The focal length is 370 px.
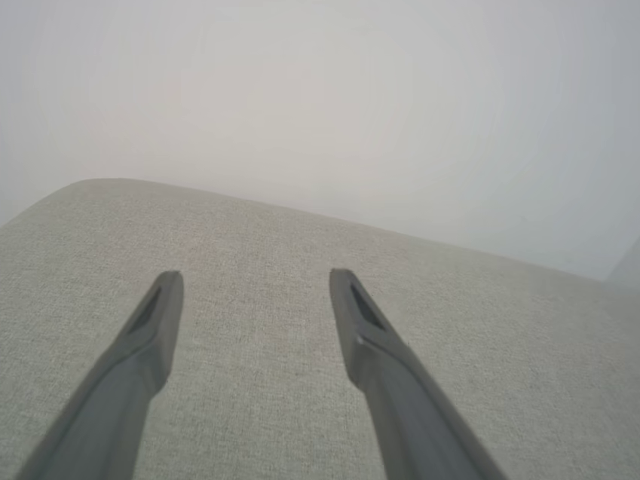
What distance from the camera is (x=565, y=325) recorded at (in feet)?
1.18

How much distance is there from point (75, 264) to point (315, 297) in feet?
0.68

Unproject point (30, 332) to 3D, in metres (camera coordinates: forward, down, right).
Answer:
(0.229, 0.066, -0.200)

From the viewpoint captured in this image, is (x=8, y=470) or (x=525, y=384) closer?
(x=8, y=470)

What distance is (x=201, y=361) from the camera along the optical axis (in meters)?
0.24

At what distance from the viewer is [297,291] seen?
31.3cm

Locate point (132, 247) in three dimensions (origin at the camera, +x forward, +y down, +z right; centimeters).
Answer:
(31.9, 0.8, -17.3)

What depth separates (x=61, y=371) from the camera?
0.700 feet

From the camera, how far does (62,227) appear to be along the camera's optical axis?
12.96 inches

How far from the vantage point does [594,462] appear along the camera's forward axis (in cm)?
25.9

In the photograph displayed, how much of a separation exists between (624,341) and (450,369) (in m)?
0.19

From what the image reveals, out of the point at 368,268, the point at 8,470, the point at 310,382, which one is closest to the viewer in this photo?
the point at 8,470

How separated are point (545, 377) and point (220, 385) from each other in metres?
0.24

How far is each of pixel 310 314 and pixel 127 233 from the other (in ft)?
0.64

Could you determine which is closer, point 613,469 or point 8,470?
point 8,470

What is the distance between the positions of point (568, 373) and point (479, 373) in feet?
0.26

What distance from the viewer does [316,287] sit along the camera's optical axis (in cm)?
32.3

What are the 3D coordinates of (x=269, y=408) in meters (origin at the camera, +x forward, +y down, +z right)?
(0.230, 0.104, -0.032)

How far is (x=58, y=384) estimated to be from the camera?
206mm

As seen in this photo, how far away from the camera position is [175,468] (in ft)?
0.63

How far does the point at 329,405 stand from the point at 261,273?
0.404 feet

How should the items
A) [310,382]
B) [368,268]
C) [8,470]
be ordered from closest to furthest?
[8,470] < [310,382] < [368,268]

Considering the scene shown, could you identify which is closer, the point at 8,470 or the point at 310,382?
the point at 8,470
